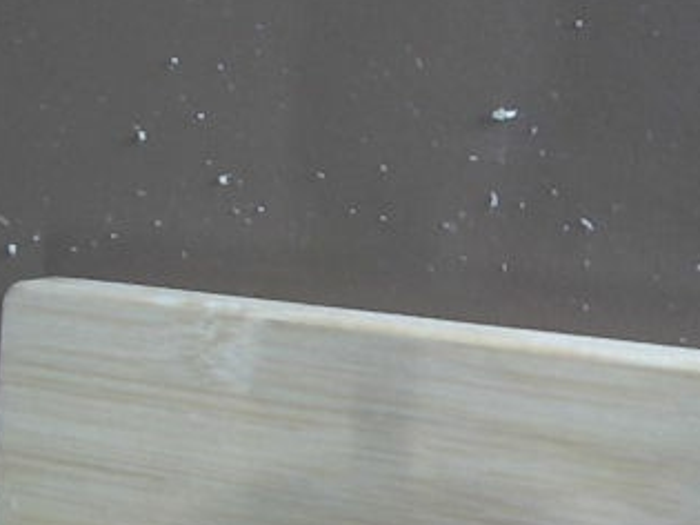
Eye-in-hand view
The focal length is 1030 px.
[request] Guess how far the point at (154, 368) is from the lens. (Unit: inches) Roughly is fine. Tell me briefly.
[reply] The distance from the camera to the point at (154, 368) is 8 in.
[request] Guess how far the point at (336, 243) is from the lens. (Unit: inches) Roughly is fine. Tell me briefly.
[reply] The distance from the camera to the point at (336, 243) is 8 in.
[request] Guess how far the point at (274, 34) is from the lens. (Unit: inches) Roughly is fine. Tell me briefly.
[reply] The distance from the camera to the point at (274, 34) is 9 in.
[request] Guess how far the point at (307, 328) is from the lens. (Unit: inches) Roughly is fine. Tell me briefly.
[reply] The distance from the camera to the point at (307, 328) is 8 in.
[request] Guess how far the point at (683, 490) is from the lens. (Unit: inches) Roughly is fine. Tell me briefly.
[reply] The distance from the camera to the point at (683, 490) is 7 in.
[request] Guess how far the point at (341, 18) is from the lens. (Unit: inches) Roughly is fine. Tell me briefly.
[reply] The distance from the camera to the point at (341, 18) is 8 in.
